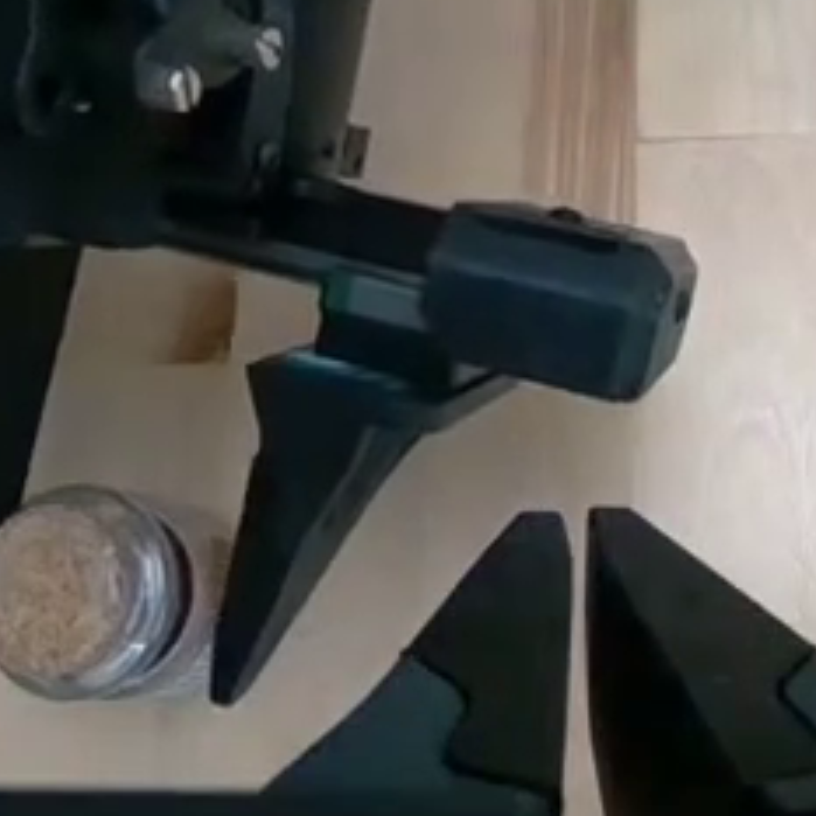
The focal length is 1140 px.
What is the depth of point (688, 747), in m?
0.07
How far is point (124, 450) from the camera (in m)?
0.27
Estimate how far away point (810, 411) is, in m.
0.24
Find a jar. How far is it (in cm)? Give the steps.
Pixel: (99, 572)
Opposite edges: (76, 699), (115, 493)
Size in the image = sqrt((115 - 76)^2 + (699 - 493)^2) = 210 px
Physical size: about 3.7 cm
Depth = focal length * physical size / size in the image = 1140 * 3.7 / 210 = 20.1 cm
